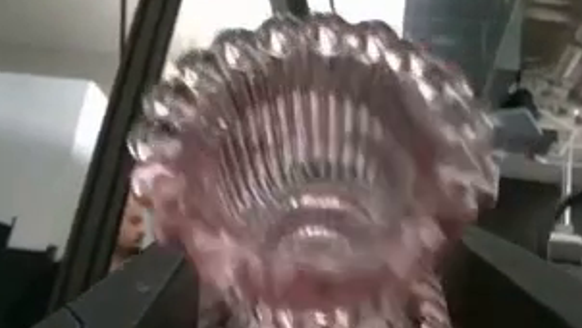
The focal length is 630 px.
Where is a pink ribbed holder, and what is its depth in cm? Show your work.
Pixel: (313, 174)
Edges: (221, 294), (395, 34)
Apparent size = sqrt((395 - 221)**2 + (294 - 34)**2) = 313 px
Physical size ~ 5.2 cm
Distance = focal length * physical size / apparent size = 630 * 5.2 / 313 = 10.5 cm
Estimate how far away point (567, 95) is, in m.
2.943
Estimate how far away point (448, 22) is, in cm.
225.4
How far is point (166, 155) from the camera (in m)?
0.104
